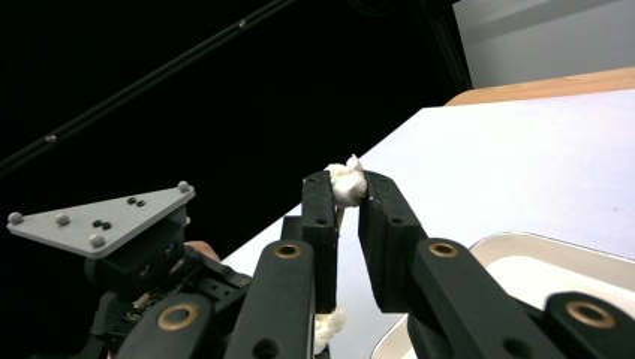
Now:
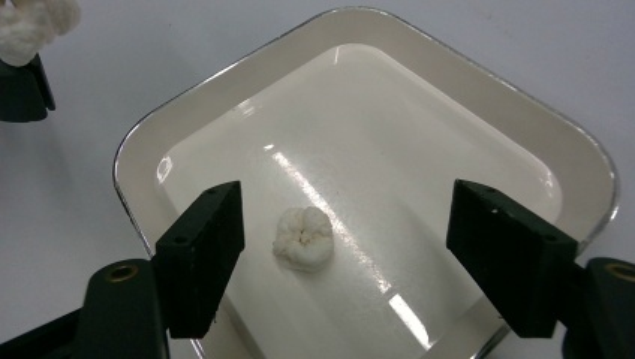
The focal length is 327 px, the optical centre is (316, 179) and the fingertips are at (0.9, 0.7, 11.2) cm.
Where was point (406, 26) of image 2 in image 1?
[543, 239]
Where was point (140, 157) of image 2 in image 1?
out of view
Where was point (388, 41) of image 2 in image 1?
[533, 250]
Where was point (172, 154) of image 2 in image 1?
out of view
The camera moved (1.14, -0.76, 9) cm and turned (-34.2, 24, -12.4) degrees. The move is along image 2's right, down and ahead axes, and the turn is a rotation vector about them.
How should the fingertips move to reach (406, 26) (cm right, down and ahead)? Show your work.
In image 1: (543, 239)
Lens distortion: too large to triangulate
Estimated depth ~ 15.6 cm
Right of the camera = (x - centre x) * depth / focal length = (406 - 316) * 15.6 / 327 = 4.3 cm
Down from the camera = (y - centre y) * depth / focal length = (26 - 179) * 15.6 / 327 = -7.3 cm
From the fingertips = (right, down, depth) - fingertips = (4.3, -7.3, 15.6) - (0.9, 0.7, 11.2) = (3.4, -8.0, 4.4) cm
If I closed now, would that point be between the fingertips? no
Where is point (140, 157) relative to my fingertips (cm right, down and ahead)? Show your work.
In image 1: out of view, so can't triangulate
Estimated depth ~ 14.3 cm
Right of the camera = (x - centre x) * depth / focal length = (140 - 316) * 14.3 / 327 = -7.7 cm
Down from the camera = (y - centre y) * depth / focal length = (157 - 179) * 14.3 / 327 = -1.0 cm
From the fingertips = (right, down, depth) - fingertips = (-7.7, -1.0, 14.3) - (0.9, 0.7, 11.2) = (-8.6, -1.7, 3.1) cm
If I closed now, would that point be between the fingertips? no
